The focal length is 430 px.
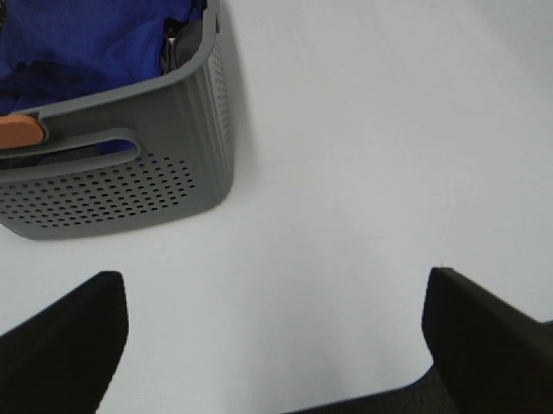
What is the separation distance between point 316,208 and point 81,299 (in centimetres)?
35.5

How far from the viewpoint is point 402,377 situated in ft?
1.16

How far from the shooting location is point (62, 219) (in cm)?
39.5

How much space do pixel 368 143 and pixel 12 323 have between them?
398mm

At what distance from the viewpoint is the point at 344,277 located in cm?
40.1

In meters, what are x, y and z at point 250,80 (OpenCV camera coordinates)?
(-0.032, -0.138, 0.546)

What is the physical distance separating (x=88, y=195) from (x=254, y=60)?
298 millimetres

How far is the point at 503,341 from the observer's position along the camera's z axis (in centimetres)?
8.5

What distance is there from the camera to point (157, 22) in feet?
1.58

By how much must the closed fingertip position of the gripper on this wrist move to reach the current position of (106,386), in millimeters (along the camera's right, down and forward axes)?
(-42, 18, -13)

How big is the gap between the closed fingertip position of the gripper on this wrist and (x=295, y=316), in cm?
27.7

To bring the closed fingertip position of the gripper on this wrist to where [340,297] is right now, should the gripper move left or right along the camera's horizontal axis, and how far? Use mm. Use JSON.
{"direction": "right", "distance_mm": 60}

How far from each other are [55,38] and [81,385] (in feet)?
1.54

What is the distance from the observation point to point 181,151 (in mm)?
346

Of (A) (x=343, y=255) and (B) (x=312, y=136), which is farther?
(B) (x=312, y=136)

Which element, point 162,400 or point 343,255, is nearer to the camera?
point 162,400

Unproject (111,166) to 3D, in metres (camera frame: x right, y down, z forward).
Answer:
(-0.127, -0.017, 0.334)

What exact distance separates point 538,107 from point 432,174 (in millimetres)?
165

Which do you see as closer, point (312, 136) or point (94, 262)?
point (94, 262)

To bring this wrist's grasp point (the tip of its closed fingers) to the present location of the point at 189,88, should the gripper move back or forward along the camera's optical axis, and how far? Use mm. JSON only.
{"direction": "forward", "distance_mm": 175}

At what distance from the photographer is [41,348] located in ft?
0.26

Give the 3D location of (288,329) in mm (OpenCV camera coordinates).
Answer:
(12, 125, 378)

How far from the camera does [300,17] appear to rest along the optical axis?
0.61 metres

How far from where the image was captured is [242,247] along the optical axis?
0.42 m

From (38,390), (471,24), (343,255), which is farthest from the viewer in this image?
(471,24)

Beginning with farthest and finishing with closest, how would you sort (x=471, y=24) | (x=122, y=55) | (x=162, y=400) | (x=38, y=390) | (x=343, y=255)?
1. (x=471, y=24)
2. (x=122, y=55)
3. (x=343, y=255)
4. (x=162, y=400)
5. (x=38, y=390)

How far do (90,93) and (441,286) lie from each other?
1.362ft
